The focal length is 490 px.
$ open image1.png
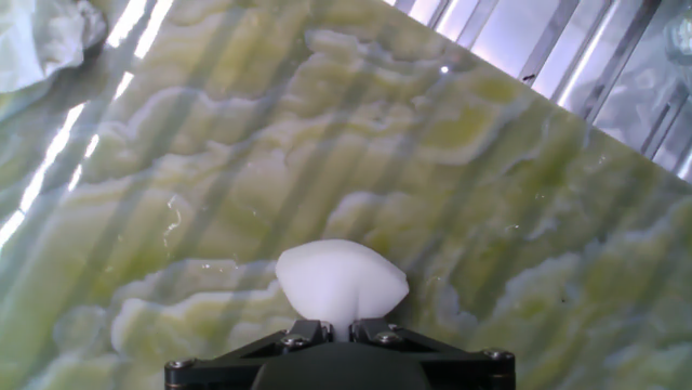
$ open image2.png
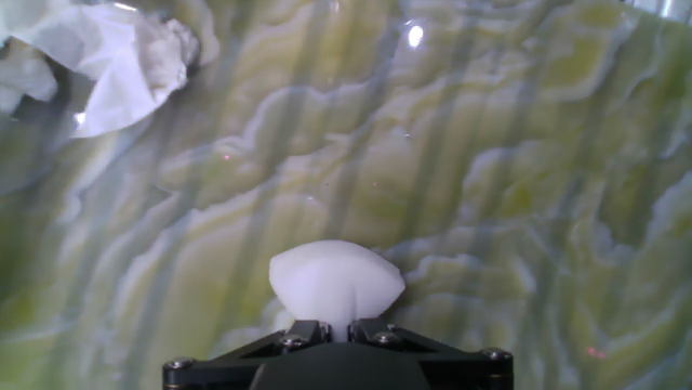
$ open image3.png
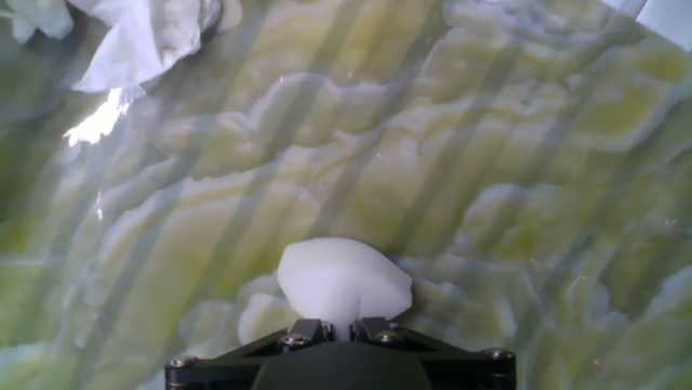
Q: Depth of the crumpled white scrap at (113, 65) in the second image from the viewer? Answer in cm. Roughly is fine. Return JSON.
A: {"answer_cm": 24}
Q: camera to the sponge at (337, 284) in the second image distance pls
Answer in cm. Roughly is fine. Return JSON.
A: {"answer_cm": 18}
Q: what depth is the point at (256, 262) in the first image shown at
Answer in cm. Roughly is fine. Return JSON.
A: {"answer_cm": 27}
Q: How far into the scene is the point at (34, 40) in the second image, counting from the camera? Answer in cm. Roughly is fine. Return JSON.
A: {"answer_cm": 23}
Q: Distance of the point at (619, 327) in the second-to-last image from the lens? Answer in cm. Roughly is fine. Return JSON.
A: {"answer_cm": 27}
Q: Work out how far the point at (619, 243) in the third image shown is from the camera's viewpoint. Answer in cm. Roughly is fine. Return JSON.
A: {"answer_cm": 24}
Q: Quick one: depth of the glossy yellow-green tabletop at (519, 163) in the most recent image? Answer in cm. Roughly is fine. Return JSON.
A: {"answer_cm": 24}
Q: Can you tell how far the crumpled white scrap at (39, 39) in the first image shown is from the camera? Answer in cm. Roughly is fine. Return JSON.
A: {"answer_cm": 25}
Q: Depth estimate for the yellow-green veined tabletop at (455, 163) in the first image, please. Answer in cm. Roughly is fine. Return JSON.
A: {"answer_cm": 26}
